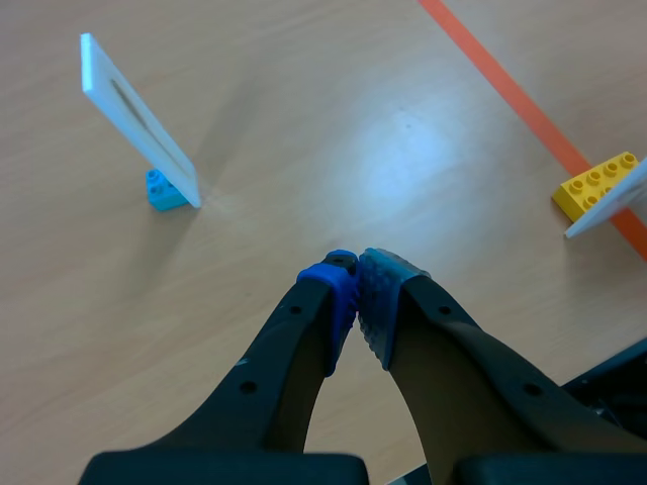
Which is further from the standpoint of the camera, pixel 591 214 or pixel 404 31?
pixel 404 31

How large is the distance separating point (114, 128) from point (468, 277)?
0.360 m

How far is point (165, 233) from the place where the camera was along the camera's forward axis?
34.8 cm

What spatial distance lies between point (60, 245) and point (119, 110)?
18.2 cm

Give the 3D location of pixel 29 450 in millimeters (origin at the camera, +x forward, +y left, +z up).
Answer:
(302, 228, -154)

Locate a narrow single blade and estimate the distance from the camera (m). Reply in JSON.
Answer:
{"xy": [136, 115], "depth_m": 0.266}

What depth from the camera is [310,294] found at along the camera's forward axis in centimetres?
9.9

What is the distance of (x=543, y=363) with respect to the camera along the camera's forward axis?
0.286 meters

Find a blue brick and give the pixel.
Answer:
(163, 188)

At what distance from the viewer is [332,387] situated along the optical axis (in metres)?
0.294

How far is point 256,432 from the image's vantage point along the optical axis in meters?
0.058

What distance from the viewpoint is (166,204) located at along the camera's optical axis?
0.348m

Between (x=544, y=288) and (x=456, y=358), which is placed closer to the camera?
(x=456, y=358)

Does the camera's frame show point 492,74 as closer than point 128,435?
No

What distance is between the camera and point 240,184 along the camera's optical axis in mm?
355

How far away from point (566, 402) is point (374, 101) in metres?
0.348

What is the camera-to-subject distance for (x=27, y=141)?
15.62 inches

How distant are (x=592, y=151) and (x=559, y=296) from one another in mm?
135

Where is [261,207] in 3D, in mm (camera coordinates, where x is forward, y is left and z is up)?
(346, 57, 37)
